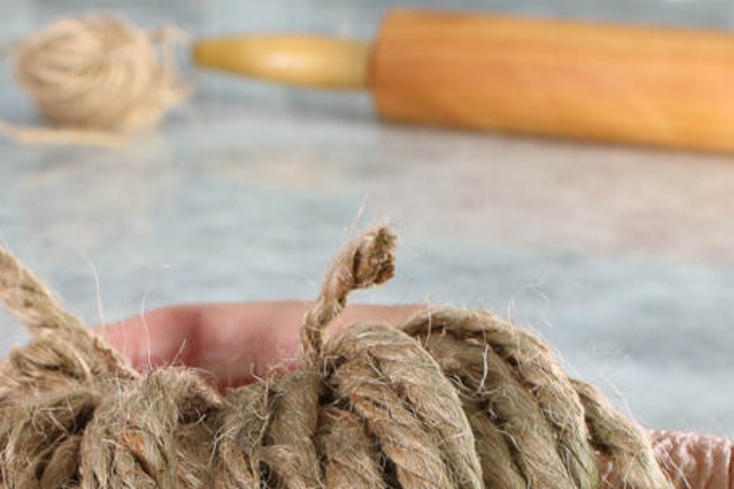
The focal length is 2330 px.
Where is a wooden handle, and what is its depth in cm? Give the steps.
Position in the image: (289, 58)
Endpoints: (191, 50), (368, 65)
Span in pixels = √((368 − 191)² + (65 − 50)²) = 178 px
Real span ≈ 9.0 cm
Depth = focal length × real span ÷ span in pixels = 2330 × 9.0 ÷ 178 = 117.8 cm
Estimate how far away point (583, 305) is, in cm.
84.9
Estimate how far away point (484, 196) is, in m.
1.00
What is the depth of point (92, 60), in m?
1.08
